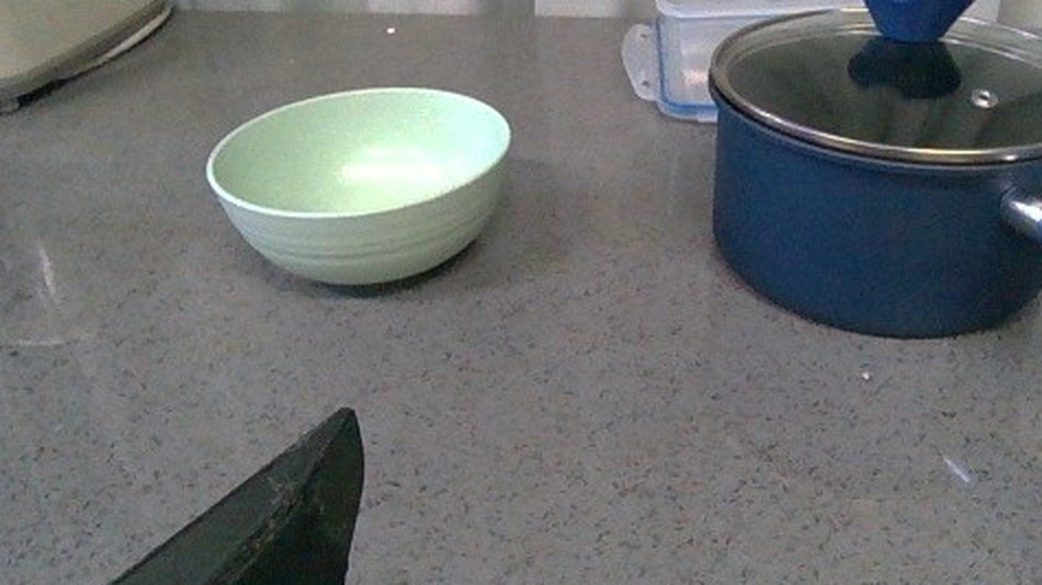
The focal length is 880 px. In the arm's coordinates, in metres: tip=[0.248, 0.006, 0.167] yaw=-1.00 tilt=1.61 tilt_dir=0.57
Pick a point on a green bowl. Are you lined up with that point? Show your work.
Green bowl: at (365, 185)
Where the gripper would land if lowered straight down: below the image
Gap right in the image ≈ -0.152 m
Gap up in the image ≈ 0.330 m
Image right, in the arm's axes = (cos(yaw), sin(yaw)) = (cos(-1.00), sin(-1.00)) = (0.540, -0.841)
Image up, in the arm's axes = (-sin(yaw), cos(yaw)) = (0.841, 0.540)
Move = gap right × image right + gap up × image up = -0.152 × (0.540, -0.841) + 0.330 × (0.841, 0.540) = (0.195, 0.306) m
Goal = tip + move = (0.248, 0.006) + (0.195, 0.306) = (0.443, 0.312) m
Length of the move = √(0.195² + 0.306²) = 0.363 m
Lined up (within 0.02 m)? 0.363 ≥ 0.02, so no
